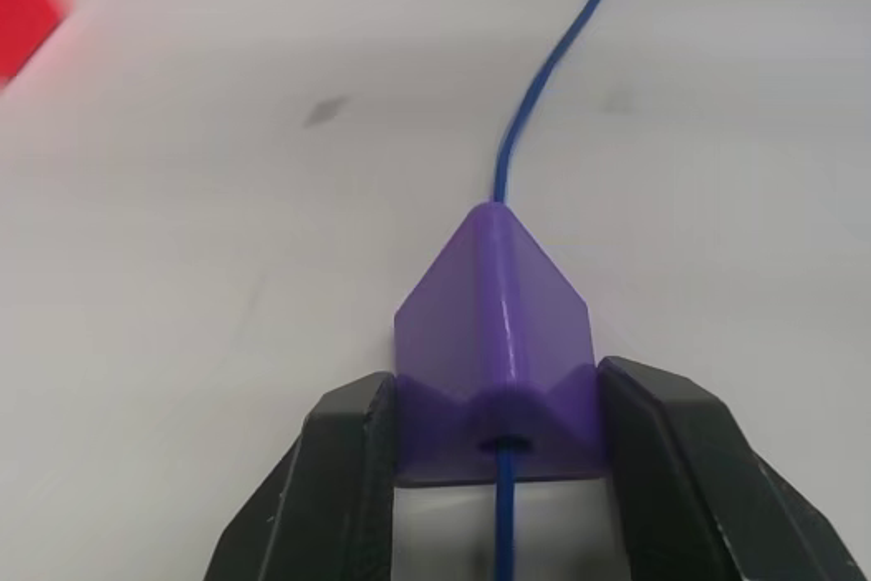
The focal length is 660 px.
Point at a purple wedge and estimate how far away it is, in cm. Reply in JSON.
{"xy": [494, 346], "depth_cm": 8.1}
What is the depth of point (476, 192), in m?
0.127
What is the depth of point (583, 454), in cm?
8.7
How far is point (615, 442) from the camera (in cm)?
8.6
